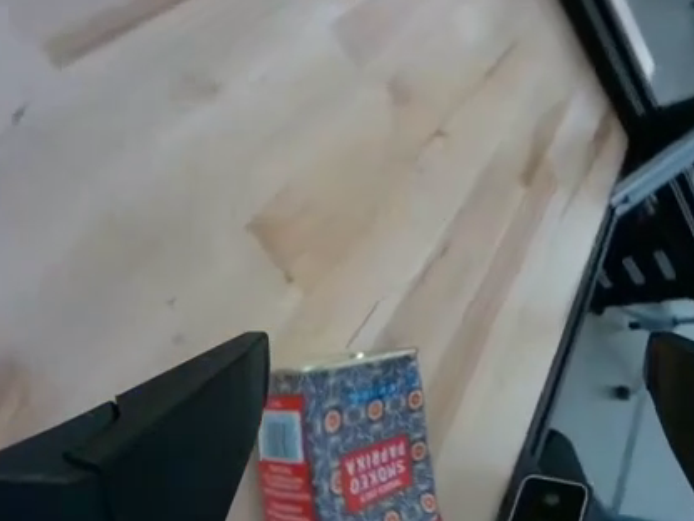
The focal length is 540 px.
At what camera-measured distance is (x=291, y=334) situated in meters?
0.25

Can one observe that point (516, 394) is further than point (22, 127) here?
Yes

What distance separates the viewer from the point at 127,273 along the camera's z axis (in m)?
0.21

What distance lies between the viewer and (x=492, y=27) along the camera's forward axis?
0.41m

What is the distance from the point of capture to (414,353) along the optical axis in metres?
0.23

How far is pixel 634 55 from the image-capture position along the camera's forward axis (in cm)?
55.3

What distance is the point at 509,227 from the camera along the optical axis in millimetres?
380

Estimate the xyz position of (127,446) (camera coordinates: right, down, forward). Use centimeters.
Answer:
(-2.5, 2.2, 6.6)

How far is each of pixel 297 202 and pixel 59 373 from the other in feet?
0.40

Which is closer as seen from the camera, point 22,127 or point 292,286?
point 22,127

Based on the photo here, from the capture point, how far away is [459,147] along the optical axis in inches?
14.08

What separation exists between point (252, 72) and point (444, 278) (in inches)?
6.20

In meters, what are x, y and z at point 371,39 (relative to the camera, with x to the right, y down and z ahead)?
(0.015, -0.131, 0.321)

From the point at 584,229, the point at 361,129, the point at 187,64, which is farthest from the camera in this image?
the point at 584,229

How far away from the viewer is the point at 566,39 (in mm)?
496

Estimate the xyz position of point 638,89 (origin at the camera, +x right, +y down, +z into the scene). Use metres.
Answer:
(0.312, -0.184, 0.543)

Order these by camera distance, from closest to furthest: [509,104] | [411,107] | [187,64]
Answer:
[187,64]
[411,107]
[509,104]

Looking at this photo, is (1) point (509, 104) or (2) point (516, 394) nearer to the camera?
(2) point (516, 394)

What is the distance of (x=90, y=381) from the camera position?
19.9 centimetres

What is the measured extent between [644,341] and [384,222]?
2.52 m

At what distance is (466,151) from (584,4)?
0.26 m

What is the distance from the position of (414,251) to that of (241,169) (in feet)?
0.37

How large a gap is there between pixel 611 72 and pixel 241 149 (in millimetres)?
440
